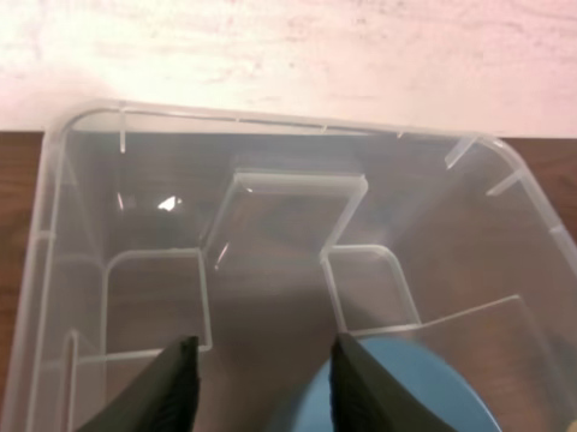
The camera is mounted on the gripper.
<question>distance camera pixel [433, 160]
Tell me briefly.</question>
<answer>Roughly 27.0 cm.</answer>
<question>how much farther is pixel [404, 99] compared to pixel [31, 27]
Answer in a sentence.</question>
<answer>It's 18.4 cm deeper.</answer>
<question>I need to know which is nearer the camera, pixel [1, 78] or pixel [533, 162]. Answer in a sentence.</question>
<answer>Pixel [1, 78] is in front.</answer>
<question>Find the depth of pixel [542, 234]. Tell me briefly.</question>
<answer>24.3 cm or so.</answer>
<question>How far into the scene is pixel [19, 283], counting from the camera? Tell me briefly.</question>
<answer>Close to 24.2 cm.</answer>
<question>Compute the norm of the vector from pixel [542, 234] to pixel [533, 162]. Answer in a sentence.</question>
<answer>That's roughly 36.6 cm.</answer>
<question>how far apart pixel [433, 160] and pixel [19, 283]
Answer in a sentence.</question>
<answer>I get 28.8 cm.</answer>
